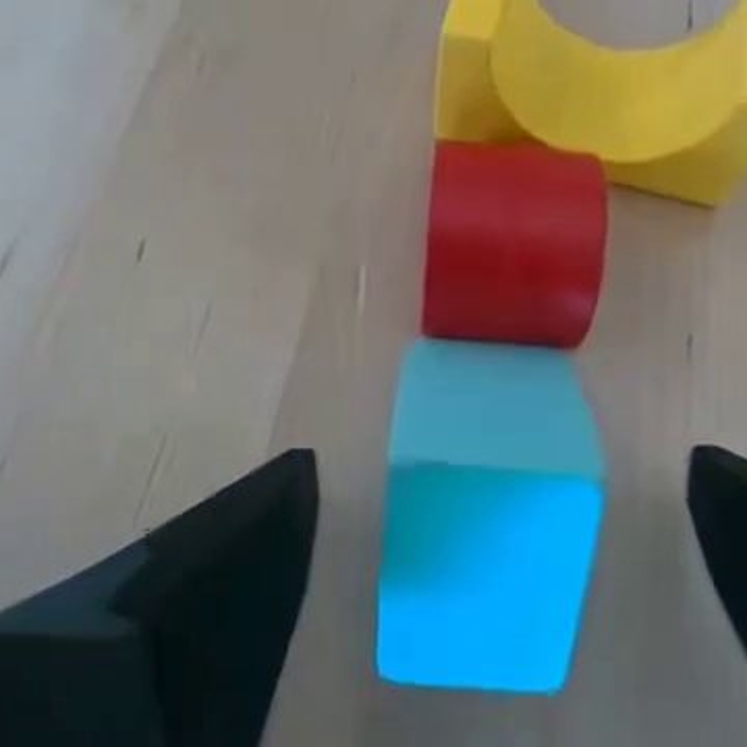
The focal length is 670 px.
[request] teleop here, will the small red rounded block located at (511, 243) fit between the pads at 0.4 inches open? Answer in JSON.
[reply] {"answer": false}
[request] Compare the depth of the small red rounded block located at (511, 243) and the small light teal block located at (486, 544); which is closer to the camera? Answer in JSON.
[reply] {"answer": "small light teal block"}
[request] Estimate the distance from the camera to the yellow arched block located at (625, 84). In inches, please. Answer in JSON.
[reply] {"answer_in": 5.2}
